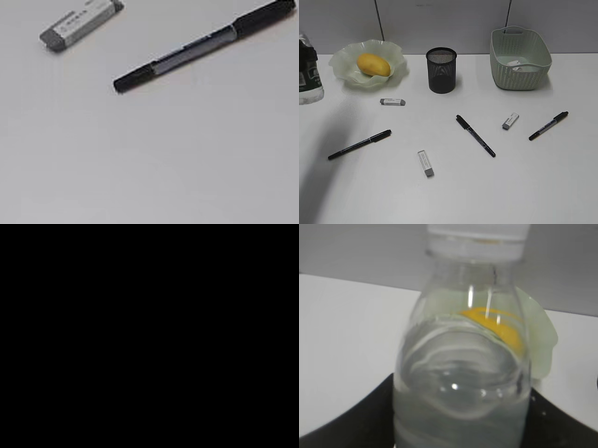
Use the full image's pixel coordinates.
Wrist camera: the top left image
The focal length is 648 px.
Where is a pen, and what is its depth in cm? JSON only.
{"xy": [204, 42], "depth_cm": 43.3}
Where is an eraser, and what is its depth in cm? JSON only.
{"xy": [82, 20], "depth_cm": 44.4}
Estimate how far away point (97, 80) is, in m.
0.429
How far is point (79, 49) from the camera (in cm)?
44.4
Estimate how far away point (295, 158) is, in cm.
39.1
